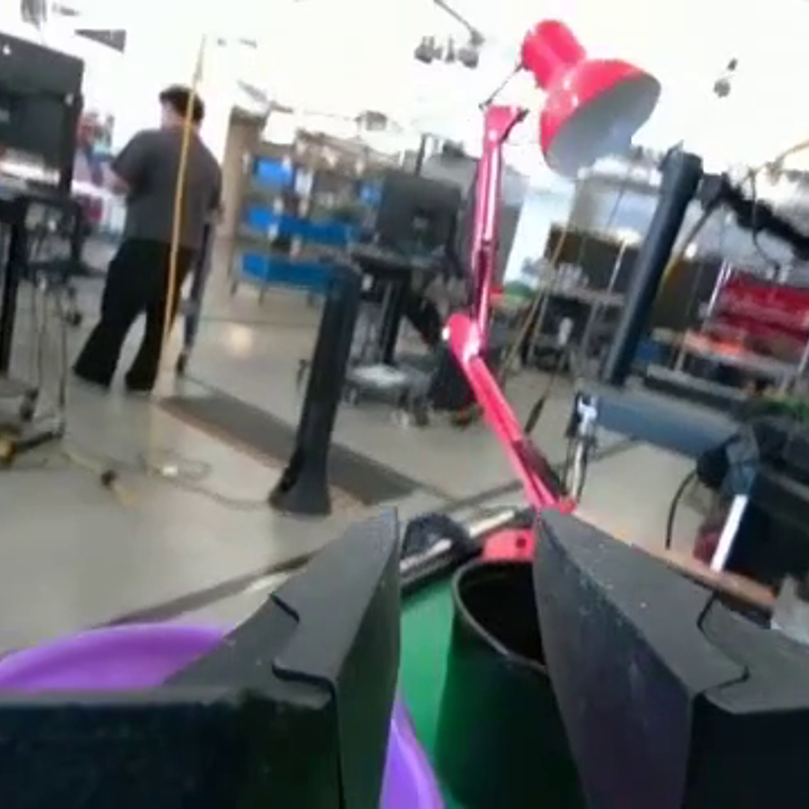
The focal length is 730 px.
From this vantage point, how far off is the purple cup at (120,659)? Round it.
roughly 28cm

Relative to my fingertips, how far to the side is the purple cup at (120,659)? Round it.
left by 12cm

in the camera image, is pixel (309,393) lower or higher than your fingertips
higher

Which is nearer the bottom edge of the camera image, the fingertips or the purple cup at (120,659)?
the purple cup at (120,659)

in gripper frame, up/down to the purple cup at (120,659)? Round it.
down by 13cm

